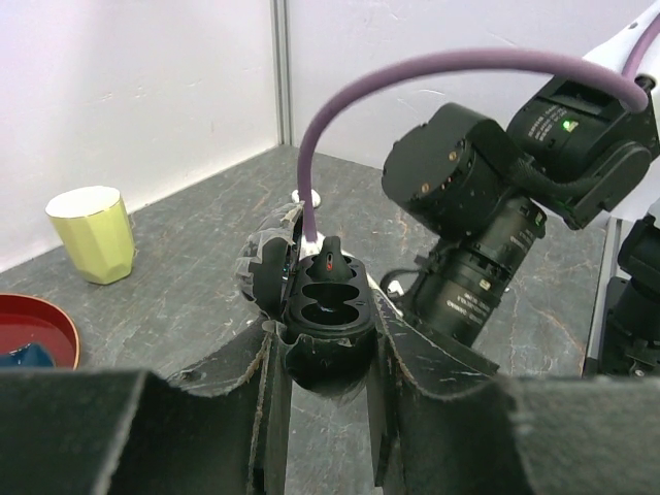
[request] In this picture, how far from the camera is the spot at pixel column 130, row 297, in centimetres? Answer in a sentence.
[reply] Seen from the camera, the spot at pixel column 130, row 297 lies at a depth of 51.8 cm.
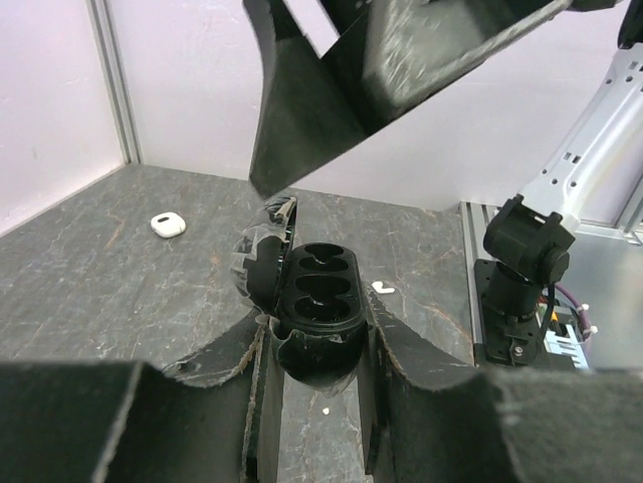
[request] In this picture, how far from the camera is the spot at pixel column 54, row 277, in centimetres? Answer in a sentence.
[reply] Seen from the camera, the spot at pixel column 54, row 277 lies at a depth of 52.8 cm.
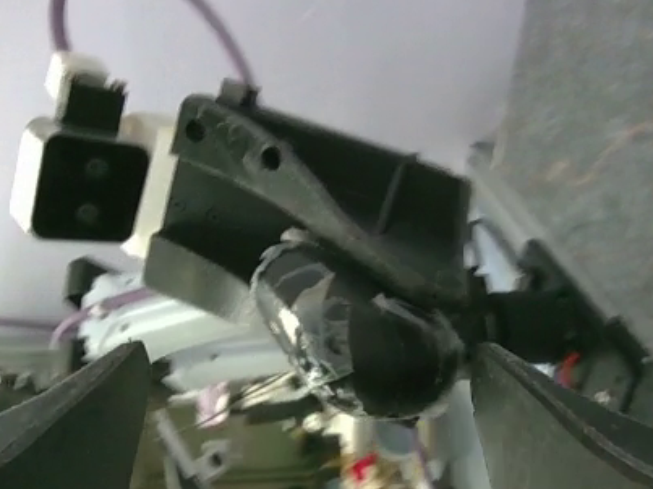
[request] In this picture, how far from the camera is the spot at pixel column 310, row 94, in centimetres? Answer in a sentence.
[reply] Seen from the camera, the spot at pixel column 310, row 94 lies at a depth of 73.8 cm.
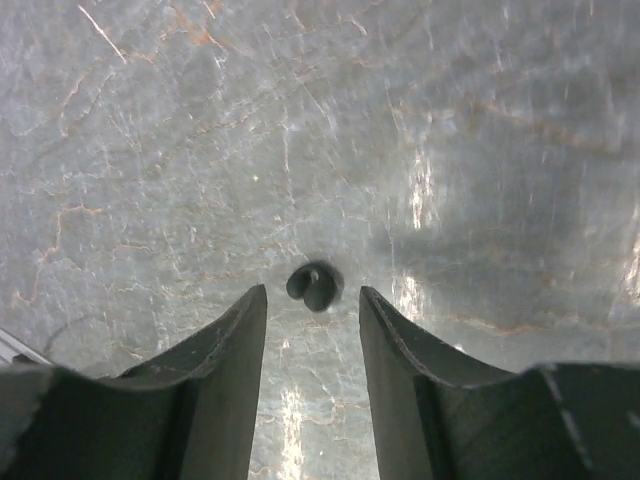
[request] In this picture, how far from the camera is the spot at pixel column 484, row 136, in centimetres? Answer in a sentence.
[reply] Seen from the camera, the spot at pixel column 484, row 136 lies at a depth of 15.1 cm.
